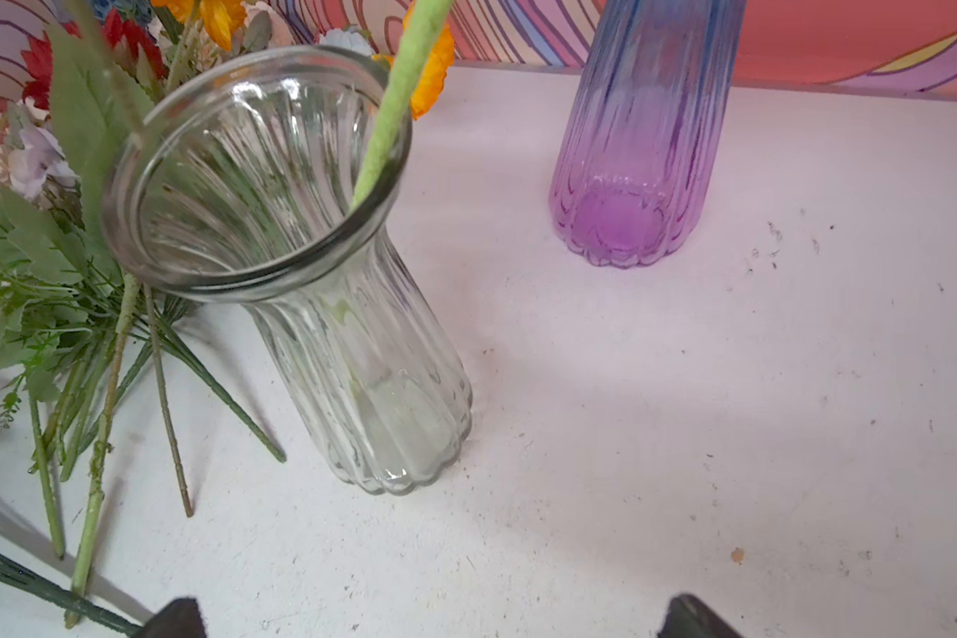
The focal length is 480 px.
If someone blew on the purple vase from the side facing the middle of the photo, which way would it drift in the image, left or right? Right
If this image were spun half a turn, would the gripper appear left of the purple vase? No
